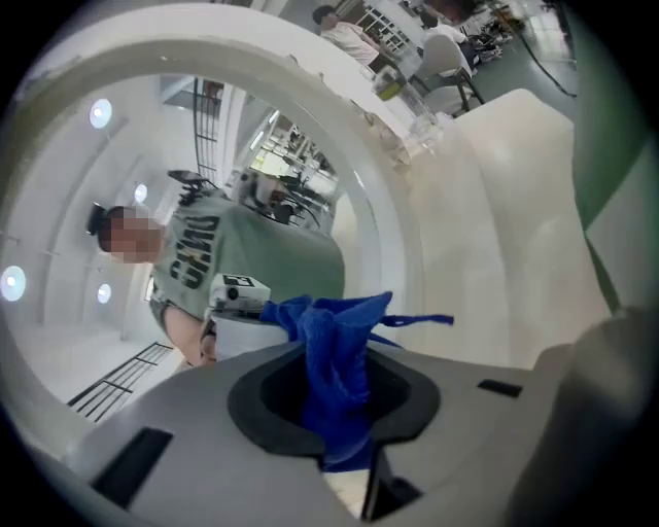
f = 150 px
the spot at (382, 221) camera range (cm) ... 19.9
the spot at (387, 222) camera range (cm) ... 19.6
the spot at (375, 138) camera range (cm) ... 22.9
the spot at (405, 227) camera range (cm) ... 19.7
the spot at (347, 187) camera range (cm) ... 21.4
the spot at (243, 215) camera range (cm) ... 46.1
